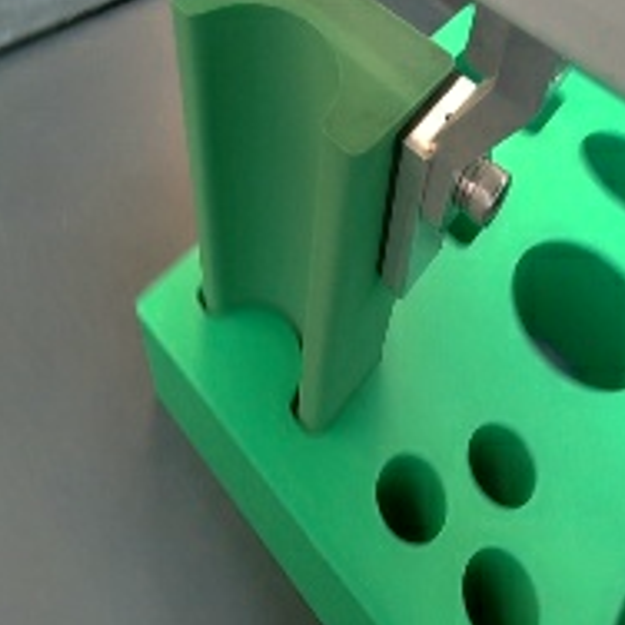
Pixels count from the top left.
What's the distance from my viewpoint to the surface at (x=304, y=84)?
4.9 inches
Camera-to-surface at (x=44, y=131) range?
11.4 inches
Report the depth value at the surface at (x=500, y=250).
8.3 inches
